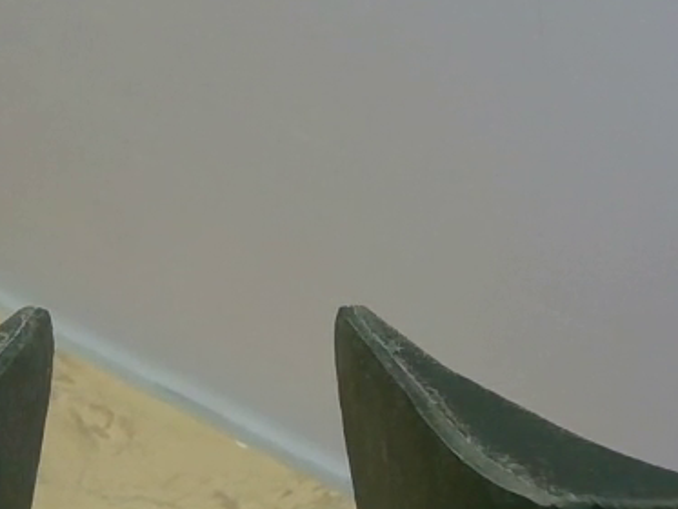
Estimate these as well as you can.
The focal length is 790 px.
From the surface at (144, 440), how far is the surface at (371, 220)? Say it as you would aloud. Twenty-six centimetres
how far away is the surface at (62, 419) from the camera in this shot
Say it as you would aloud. Sixty-three centimetres
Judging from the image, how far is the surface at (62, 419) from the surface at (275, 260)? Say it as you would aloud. Twenty-two centimetres
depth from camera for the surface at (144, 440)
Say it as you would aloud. Sixty-five centimetres
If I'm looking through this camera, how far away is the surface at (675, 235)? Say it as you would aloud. Sixty-one centimetres
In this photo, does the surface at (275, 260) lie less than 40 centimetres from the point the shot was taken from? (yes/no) No
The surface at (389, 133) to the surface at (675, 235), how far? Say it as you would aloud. Twenty-one centimetres
